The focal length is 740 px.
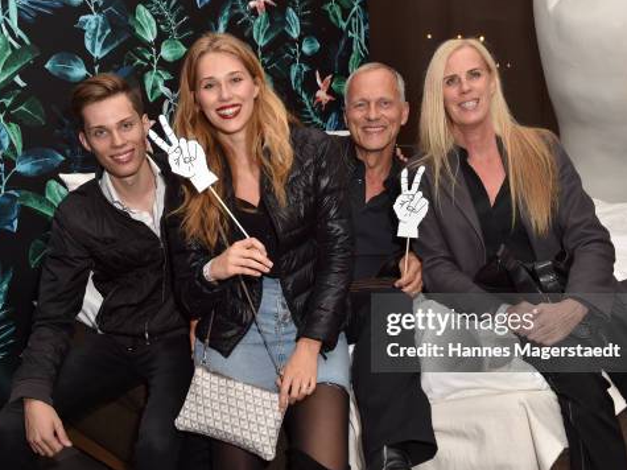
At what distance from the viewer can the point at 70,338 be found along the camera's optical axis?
6.82ft

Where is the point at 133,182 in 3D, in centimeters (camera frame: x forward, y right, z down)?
(216, -52, -15)

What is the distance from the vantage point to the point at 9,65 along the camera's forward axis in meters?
2.64

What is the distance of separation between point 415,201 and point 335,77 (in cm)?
250

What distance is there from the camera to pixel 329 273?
191 centimetres

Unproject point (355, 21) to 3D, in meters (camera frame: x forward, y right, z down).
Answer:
(4.54, 0.26, -1.29)

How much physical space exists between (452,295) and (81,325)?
1.12 m

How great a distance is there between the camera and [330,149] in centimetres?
201

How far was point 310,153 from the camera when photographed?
199 centimetres

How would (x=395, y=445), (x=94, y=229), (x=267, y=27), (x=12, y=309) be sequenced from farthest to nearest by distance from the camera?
(x=267, y=27) > (x=12, y=309) > (x=94, y=229) > (x=395, y=445)

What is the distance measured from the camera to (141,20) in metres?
3.13

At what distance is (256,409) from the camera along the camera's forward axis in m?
1.71

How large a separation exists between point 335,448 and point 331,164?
29.0 inches

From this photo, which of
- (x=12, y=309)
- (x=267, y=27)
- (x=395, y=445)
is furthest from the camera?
(x=267, y=27)

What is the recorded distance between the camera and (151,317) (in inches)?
84.6

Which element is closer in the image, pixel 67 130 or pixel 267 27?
pixel 67 130

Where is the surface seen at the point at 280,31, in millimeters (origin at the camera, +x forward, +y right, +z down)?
(3989, -177, -1090)

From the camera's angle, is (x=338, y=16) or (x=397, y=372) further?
(x=338, y=16)

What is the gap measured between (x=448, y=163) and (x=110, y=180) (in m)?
0.99

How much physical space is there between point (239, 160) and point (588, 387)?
3.43ft

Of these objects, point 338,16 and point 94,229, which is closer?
point 94,229

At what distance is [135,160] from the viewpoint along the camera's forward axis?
83.1 inches

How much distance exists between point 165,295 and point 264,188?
486 millimetres
